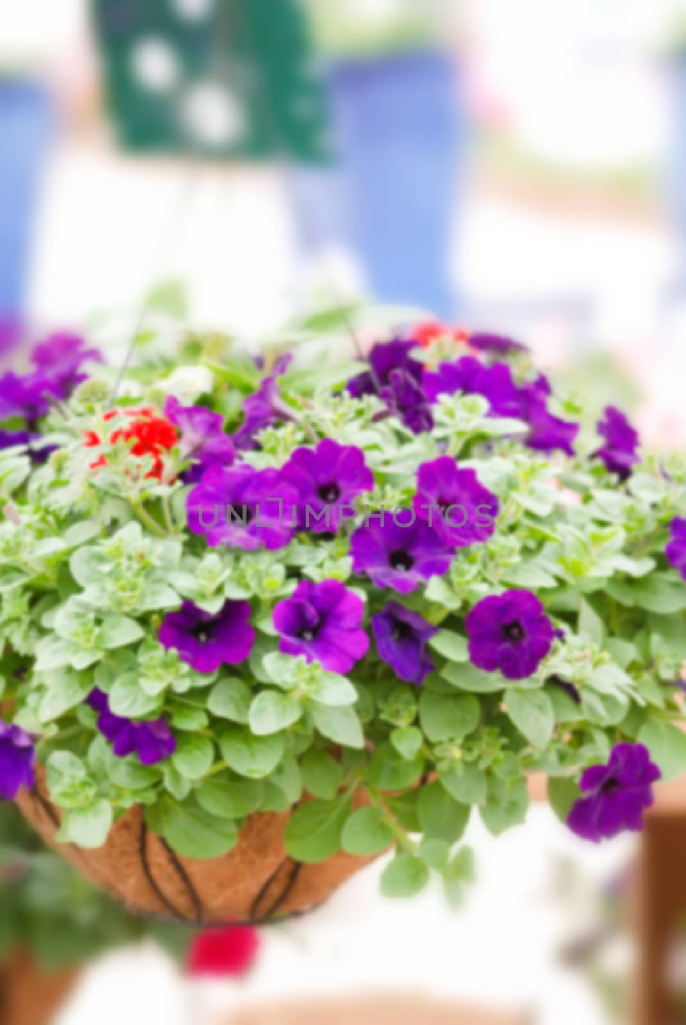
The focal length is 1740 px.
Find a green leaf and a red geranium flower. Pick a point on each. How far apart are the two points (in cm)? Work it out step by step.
Green leaf: at (196, 829), depth: about 103.8 cm
Red geranium flower: at (141, 434), depth: about 109.2 cm
Gap across the image: about 24.2 cm
Depth gap = 109.2 - 103.8 = 5.4 cm
Distance = sqrt(gap across the image^2 + depth gap^2) = sqrt(24.2^2 + 5.4^2) = 24.8 cm
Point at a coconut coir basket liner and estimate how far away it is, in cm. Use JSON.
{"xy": [193, 877], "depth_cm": 111.8}
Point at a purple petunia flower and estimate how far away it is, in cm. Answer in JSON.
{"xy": [243, 507], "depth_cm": 104.5}
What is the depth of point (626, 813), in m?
1.068
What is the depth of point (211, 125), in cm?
137.3
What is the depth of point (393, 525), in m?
1.034
